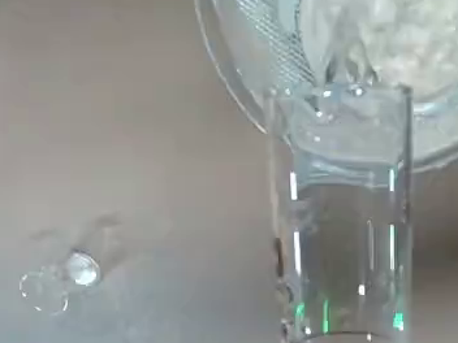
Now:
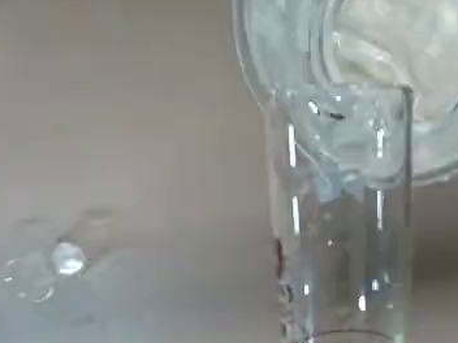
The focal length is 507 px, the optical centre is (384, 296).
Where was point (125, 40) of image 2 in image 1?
[114, 40]
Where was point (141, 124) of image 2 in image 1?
[138, 126]
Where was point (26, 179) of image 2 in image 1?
[31, 192]
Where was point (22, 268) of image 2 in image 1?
[38, 281]
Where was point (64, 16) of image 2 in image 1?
[50, 20]
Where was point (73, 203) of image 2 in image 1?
[79, 213]
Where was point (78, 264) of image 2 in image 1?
[92, 274]
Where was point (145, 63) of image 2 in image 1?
[136, 62]
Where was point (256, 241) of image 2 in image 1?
[266, 237]
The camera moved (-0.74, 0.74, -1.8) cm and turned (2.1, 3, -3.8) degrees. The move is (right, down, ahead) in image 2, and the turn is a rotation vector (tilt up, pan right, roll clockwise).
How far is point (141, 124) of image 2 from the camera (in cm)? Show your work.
In image 1: (138, 126)
Lens distortion: small
Corrected for the turn = (138, 126) rotated by (-2.1, -3, 3.8) degrees = (119, 125)
Parallax in x = 119 - 141 = -22 px
Pixels from centre = 119 - 384 = -265 px
Depth = (focal length · move right - pixels from centre · move ahead) / parallax = (507 · (-0.74) - (-265) · (-1.8)) / (-22) = (-375.18 - 477) / (-22) = -852.18 / (-22) = 38.7 cm
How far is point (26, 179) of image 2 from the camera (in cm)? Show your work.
In image 1: (31, 192)
Lens distortion: too large to triangulate
Estimated depth ≈ 41.8 cm
